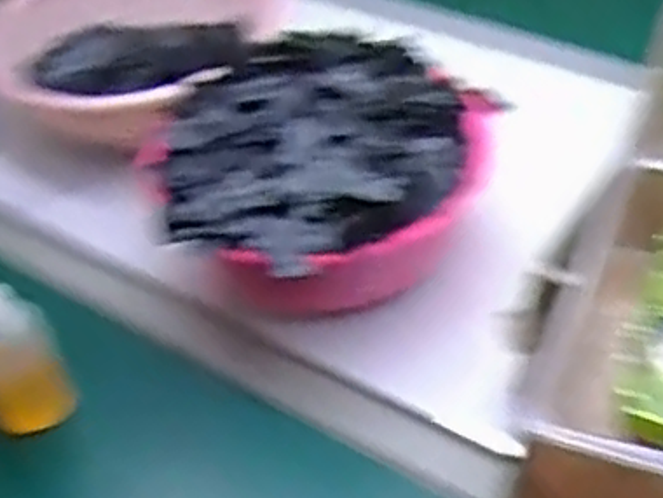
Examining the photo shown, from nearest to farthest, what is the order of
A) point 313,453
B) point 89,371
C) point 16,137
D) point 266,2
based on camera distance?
point 313,453
point 89,371
point 16,137
point 266,2

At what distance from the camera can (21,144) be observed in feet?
2.435

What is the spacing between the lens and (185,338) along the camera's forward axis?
0.651 m

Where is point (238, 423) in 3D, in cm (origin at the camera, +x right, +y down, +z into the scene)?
(-4.9, 9.1, 54.2)

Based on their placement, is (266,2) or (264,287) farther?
(266,2)

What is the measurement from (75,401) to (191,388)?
0.217 ft

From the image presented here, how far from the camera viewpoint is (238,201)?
0.539 meters

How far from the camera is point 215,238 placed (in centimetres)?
52.7

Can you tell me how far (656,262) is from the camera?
1.384 feet

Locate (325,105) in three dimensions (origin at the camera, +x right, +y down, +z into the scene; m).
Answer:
(-0.003, -0.078, 0.567)

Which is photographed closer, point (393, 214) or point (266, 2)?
point (393, 214)

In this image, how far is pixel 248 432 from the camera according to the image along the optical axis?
539 mm

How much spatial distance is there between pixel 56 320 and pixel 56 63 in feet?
0.789

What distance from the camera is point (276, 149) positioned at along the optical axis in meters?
0.554

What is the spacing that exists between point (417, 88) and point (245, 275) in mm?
148

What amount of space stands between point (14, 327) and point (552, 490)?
1.054 feet

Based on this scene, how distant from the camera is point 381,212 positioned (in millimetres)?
527

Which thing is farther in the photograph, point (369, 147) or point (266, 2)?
point (266, 2)

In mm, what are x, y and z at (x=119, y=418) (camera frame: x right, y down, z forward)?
(-115, 92, 569)

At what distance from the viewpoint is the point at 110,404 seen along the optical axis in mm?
574

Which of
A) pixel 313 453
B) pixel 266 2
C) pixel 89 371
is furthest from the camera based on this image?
pixel 266 2

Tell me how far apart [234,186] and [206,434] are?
0.430ft

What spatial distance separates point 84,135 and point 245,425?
0.281 m
